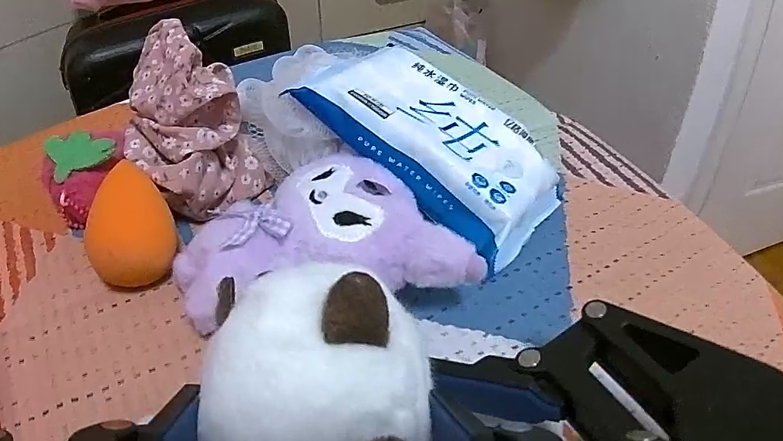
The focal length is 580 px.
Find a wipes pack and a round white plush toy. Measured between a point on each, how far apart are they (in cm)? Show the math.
Wipes pack: pixel (474, 170), depth ≈ 23.6 cm
Round white plush toy: pixel (315, 368), depth ≈ 13.0 cm
Difference in the image plane ≈ 9.4 cm
Depth difference = 23.6 − 13.0 = 10.6 cm
Total distance = √(difference in the image plane² + depth difference²) = √(9.4² + 10.6²) = 14.2 cm
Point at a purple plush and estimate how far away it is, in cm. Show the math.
Pixel: (341, 208)
Edges: (173, 263), (421, 215)
Apparent span = √((421 − 173)² + (263 − 215)²) = 253 px
Real span ≈ 10.2 cm
Distance from the camera = focal length × real span ÷ apparent span = 580 × 10.2 ÷ 253 = 23.4 cm
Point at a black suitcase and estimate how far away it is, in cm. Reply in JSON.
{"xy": [234, 20], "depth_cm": 80.7}
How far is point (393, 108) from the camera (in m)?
0.246
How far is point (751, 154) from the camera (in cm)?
81.5
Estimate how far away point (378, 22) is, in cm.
116.9
